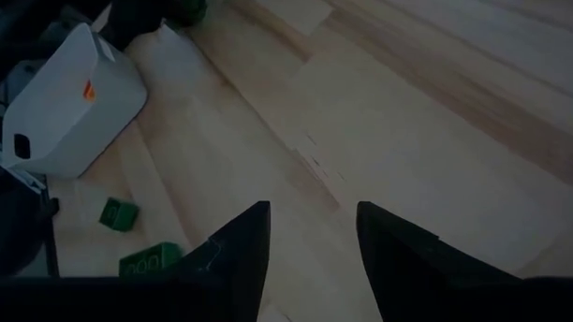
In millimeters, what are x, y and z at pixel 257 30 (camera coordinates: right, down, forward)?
(-34, -158, 366)

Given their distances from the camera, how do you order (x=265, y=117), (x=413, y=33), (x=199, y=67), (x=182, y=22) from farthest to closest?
(x=182, y=22), (x=199, y=67), (x=265, y=117), (x=413, y=33)

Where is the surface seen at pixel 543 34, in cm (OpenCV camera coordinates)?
(18.4, -9.1, 21.4)

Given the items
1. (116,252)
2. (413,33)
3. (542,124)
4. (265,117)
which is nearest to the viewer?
(542,124)

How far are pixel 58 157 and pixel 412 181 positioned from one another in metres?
0.44

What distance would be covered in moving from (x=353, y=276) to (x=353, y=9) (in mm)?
253

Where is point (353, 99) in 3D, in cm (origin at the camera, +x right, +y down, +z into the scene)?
(6.0, -5.5, 27.1)

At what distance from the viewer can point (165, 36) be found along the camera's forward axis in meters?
0.47

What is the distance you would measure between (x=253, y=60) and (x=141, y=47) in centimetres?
25.3

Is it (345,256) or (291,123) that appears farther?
(291,123)

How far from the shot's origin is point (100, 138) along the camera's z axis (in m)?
0.42

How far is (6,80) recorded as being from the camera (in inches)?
30.94

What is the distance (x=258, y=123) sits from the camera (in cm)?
31.5

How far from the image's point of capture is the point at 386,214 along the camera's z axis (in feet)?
0.30

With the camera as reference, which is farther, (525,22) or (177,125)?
(177,125)

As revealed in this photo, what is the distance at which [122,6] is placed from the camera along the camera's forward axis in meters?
0.35

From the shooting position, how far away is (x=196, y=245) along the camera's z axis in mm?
301

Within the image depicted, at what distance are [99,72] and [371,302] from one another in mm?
393

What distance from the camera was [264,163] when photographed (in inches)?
11.58

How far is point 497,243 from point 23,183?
63.5cm

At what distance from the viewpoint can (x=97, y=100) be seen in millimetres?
385

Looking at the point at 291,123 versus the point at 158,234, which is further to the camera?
the point at 158,234

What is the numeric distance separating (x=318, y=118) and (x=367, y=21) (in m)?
0.11
